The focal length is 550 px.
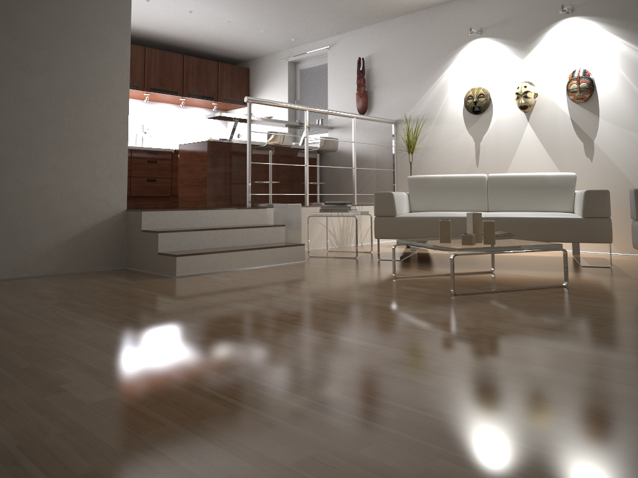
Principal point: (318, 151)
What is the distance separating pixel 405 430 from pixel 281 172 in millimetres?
5917

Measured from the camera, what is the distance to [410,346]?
193cm

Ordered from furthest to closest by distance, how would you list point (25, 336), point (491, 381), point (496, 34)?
1. point (496, 34)
2. point (25, 336)
3. point (491, 381)

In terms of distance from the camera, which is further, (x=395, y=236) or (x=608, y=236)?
(x=395, y=236)

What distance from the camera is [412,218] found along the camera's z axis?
14.6ft

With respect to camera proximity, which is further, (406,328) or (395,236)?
(395,236)

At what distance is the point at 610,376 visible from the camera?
160cm

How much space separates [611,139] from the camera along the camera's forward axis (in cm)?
505

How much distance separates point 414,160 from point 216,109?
157 inches

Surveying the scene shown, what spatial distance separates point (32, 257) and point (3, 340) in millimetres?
1862

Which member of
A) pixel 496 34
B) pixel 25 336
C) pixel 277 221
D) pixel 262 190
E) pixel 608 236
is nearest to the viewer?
pixel 25 336

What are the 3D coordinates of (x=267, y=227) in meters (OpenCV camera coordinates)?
(-0.43, 0.64, 4.60)

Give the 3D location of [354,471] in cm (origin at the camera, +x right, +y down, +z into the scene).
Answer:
(7, 62, 105)

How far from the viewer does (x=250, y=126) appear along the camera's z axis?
17.0 feet

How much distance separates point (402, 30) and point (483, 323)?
5.07 m

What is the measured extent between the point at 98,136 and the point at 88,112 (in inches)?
7.6

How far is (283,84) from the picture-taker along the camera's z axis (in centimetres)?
837

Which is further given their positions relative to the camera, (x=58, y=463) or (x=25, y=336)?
(x=25, y=336)

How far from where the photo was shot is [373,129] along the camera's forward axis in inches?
278

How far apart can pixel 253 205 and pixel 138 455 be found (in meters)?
4.86

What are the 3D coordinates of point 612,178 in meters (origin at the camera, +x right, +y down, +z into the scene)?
(2.70, 0.25, 5.02)

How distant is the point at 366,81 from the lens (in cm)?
719

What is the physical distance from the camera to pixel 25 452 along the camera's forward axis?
1.14 meters
